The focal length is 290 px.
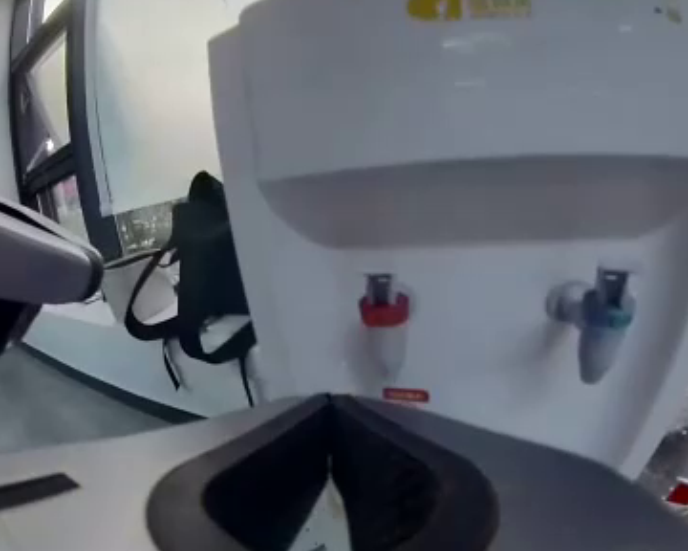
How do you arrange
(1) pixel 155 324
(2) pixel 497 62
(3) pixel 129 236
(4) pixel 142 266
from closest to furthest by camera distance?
(2) pixel 497 62
(1) pixel 155 324
(4) pixel 142 266
(3) pixel 129 236

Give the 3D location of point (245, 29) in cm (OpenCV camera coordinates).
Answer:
(-5.1, -12.8, 11.6)

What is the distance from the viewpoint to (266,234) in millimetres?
168

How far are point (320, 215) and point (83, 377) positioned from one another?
5.396 ft

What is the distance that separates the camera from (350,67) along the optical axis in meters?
0.110

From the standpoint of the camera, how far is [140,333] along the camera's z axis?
0.673 meters

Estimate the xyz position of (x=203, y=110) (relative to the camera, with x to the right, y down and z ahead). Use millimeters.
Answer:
(-482, -562, 833)

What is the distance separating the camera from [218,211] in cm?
67.8

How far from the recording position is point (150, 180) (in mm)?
989

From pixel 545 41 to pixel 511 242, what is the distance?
8.8cm

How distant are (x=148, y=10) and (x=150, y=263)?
104.1 cm

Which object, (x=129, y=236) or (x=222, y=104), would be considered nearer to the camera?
(x=222, y=104)

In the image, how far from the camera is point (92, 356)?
3.118 ft

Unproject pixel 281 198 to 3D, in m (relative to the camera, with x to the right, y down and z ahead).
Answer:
(-0.034, -0.043, 0.154)

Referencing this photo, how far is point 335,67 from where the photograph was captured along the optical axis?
0.367 ft

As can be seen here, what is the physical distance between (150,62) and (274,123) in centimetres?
122.3

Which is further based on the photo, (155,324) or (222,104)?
(155,324)

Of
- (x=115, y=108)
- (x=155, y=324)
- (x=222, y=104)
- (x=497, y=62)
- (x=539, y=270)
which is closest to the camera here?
(x=497, y=62)

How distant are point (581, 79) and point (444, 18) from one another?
0.063 m

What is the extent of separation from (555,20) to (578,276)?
0.114 meters

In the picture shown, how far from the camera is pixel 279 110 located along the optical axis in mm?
128

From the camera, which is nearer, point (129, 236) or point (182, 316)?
point (182, 316)

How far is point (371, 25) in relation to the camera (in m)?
0.100
